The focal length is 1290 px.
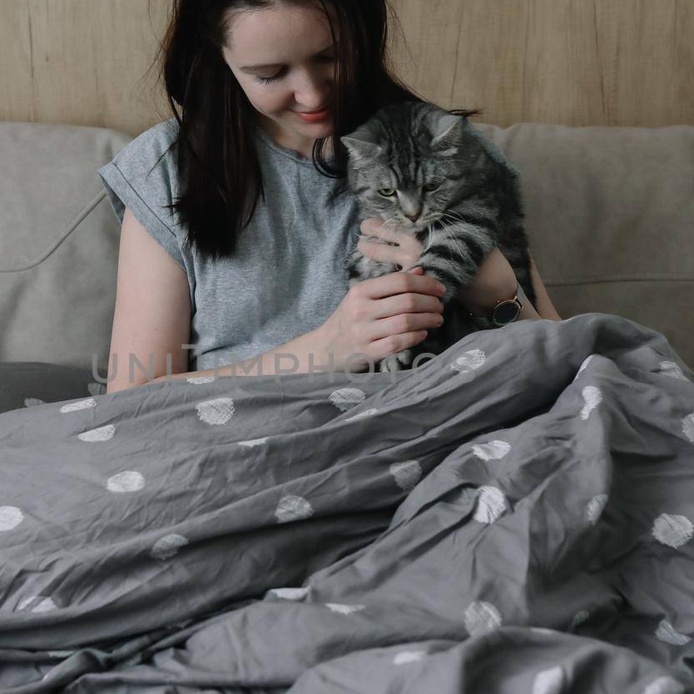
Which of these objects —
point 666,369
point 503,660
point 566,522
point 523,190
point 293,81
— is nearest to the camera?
point 503,660

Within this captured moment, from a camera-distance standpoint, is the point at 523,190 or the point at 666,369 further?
the point at 523,190

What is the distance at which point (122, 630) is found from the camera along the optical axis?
3.51 ft

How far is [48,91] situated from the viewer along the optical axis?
2143mm

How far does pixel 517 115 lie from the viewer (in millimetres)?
2260

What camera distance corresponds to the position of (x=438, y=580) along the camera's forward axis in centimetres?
106

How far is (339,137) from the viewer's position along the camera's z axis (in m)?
1.66

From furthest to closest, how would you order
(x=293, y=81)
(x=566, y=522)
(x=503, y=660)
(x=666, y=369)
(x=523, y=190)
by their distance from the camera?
(x=523, y=190) → (x=293, y=81) → (x=666, y=369) → (x=566, y=522) → (x=503, y=660)

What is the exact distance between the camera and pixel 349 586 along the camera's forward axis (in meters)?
1.07

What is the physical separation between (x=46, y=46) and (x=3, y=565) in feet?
4.12

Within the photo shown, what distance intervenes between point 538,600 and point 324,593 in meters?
0.17

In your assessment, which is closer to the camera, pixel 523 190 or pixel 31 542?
pixel 31 542

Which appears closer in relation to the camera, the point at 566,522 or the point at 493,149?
the point at 566,522

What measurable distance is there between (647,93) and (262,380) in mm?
1252

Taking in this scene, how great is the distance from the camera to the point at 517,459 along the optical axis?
1156mm

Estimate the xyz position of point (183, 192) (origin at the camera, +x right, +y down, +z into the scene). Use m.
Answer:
(-0.21, -0.20, 1.66)

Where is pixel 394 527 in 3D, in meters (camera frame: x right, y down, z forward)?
(0.04, 0.16, 1.14)

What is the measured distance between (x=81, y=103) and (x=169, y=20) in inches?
8.2

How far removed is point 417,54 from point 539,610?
4.50 ft

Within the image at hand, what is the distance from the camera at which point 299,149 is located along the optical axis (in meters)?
1.73

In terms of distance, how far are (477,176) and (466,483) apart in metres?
0.63

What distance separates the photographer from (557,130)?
2002 mm

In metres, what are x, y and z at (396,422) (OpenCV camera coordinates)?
(0.05, 0.07, 1.21)
